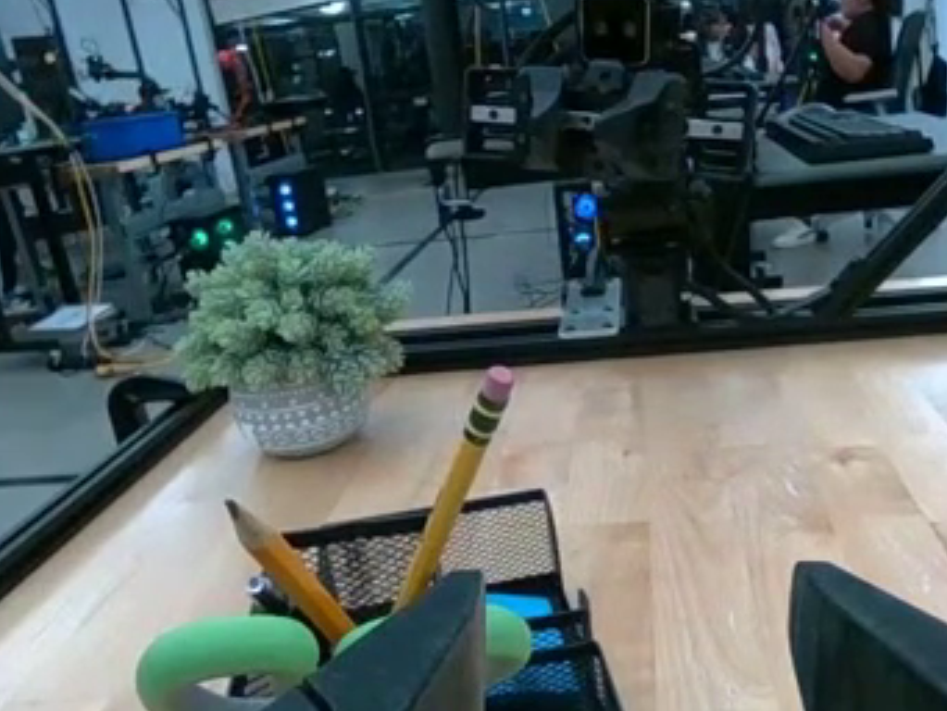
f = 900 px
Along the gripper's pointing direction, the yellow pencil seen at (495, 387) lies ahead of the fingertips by twelve centimetres.
